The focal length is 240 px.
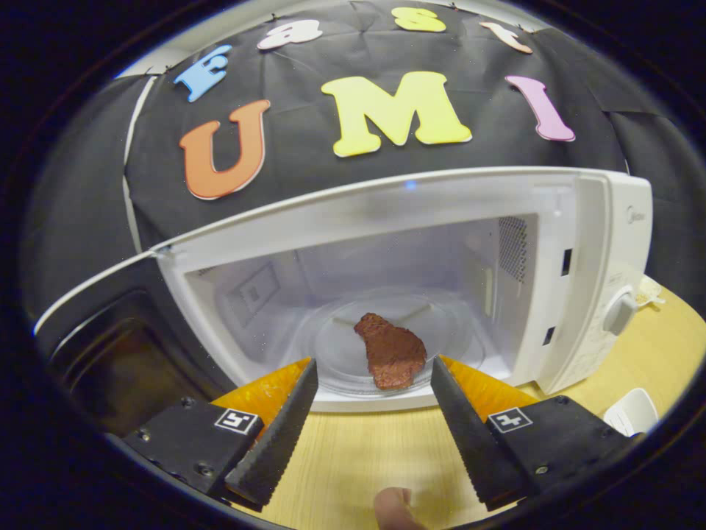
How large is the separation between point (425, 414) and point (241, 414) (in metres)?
0.228

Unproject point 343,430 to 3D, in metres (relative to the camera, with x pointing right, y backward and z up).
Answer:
(-0.014, -0.210, -0.219)

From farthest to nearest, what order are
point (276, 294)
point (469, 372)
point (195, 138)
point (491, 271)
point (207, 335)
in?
point (195, 138)
point (276, 294)
point (491, 271)
point (207, 335)
point (469, 372)

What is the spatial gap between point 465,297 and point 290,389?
28.9 cm

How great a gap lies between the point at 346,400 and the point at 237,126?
662 millimetres

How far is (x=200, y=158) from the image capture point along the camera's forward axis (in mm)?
443

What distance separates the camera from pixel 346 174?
494mm

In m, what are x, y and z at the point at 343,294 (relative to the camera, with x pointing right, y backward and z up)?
(-0.018, -0.438, -0.064)

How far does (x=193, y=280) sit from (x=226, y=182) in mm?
418

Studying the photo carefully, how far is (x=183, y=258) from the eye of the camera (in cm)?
15.5

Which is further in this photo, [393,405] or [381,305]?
[381,305]

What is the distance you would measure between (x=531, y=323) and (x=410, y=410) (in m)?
0.175

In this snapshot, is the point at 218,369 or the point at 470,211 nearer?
the point at 470,211

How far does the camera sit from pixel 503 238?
7.07 inches

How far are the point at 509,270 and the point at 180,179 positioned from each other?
697mm

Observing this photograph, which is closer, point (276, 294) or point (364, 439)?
point (364, 439)

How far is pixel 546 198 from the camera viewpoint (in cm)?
11.0

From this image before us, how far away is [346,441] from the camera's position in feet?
0.633

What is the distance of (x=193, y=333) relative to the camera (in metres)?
0.179

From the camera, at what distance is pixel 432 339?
0.274 m

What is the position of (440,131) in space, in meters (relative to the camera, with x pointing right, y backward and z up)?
(0.201, -0.441, 0.361)

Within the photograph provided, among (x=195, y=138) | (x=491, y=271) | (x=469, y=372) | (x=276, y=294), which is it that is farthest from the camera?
(x=195, y=138)

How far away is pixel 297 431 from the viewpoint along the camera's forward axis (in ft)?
0.283
